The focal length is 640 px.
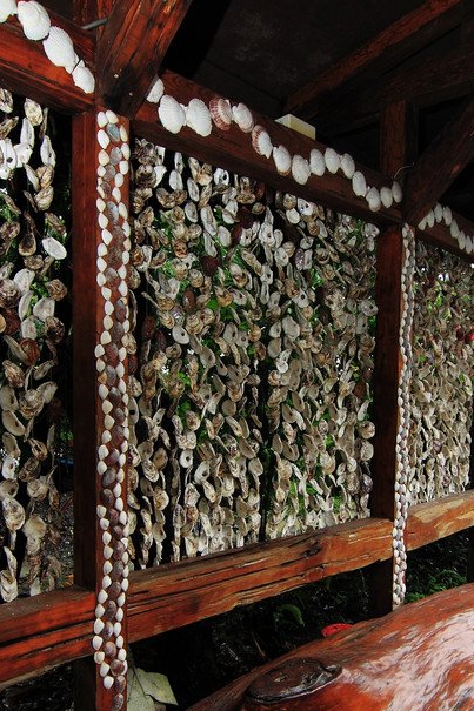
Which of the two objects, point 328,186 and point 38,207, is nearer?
point 38,207

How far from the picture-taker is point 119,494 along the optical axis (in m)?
1.99

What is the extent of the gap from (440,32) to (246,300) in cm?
169

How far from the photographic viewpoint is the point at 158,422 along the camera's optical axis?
7.59ft

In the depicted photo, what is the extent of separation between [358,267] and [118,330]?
178 cm

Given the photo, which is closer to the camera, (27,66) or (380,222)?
(27,66)

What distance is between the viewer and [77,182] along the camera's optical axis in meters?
2.06

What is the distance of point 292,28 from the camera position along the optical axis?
10.4 feet

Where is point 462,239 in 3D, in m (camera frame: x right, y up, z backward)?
(1.47, 0.74, -4.26)

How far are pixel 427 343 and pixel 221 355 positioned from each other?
1.98 meters

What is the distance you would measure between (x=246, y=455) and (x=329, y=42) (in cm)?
209

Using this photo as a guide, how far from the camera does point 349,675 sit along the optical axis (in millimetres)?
1470

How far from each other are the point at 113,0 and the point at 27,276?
34.0 inches

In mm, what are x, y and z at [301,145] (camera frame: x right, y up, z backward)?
(277, 880, -2862)

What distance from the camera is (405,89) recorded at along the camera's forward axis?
11.1 ft

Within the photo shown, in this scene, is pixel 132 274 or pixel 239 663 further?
pixel 239 663

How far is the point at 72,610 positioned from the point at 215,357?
3.70 feet

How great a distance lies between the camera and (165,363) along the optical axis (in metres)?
2.40

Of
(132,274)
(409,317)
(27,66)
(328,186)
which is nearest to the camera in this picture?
(27,66)

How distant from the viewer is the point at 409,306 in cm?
355

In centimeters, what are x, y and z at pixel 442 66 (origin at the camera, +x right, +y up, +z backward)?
(98, 135, -322)

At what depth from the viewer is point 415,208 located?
11.4ft

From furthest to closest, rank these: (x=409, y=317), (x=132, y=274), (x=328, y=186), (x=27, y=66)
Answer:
(x=409, y=317)
(x=328, y=186)
(x=132, y=274)
(x=27, y=66)
